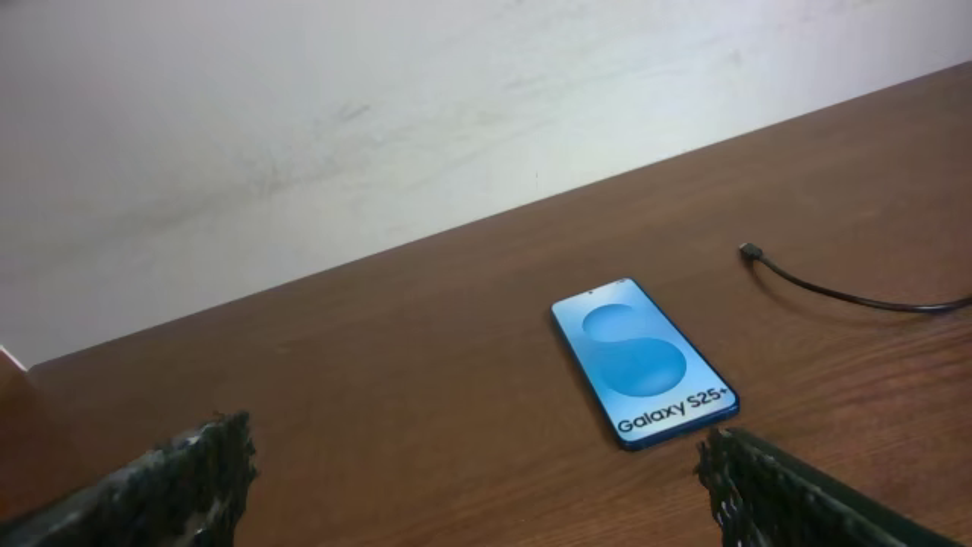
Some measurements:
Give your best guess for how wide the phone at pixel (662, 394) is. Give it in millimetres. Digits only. 75
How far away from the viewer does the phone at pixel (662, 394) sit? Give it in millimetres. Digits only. 305
